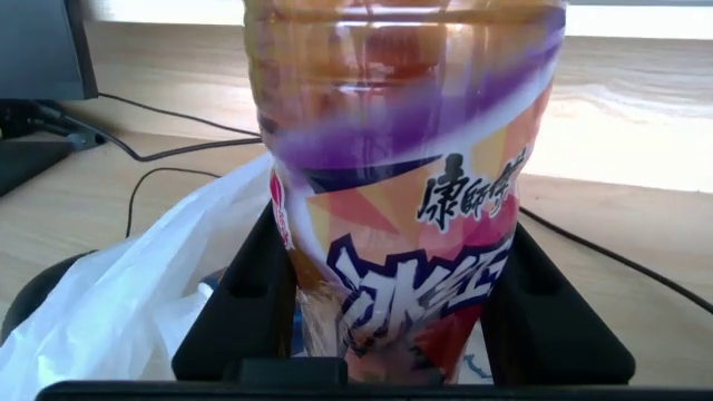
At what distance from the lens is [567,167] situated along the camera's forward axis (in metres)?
0.41

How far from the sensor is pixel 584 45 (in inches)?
13.56

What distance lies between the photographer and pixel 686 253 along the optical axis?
0.31m

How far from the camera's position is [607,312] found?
0.26 meters

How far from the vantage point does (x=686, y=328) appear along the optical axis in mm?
245

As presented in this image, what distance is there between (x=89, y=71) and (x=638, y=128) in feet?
1.73

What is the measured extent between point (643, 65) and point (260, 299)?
41.7 centimetres

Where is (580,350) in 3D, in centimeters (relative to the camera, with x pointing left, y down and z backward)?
(-4.1, 2.7, -6.7)

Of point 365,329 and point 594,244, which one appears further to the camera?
point 594,244

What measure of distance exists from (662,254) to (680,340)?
97 millimetres

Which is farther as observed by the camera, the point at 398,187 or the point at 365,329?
the point at 365,329

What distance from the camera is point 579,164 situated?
1.326 ft

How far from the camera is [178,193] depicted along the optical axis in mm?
395

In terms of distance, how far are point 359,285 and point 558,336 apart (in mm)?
39

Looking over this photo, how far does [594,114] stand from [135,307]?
424mm

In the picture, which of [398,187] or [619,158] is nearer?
[398,187]

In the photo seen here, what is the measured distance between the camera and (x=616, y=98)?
14.23 inches

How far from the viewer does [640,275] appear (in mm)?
287

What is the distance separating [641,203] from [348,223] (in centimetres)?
42.0

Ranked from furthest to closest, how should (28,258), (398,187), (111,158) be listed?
(111,158)
(28,258)
(398,187)

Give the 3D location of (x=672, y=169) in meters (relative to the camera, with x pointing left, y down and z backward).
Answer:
(-0.333, -0.034, -0.384)

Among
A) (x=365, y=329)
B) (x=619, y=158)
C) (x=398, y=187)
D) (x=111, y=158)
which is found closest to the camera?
(x=398, y=187)

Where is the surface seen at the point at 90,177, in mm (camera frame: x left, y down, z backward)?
(306, -28, -425)
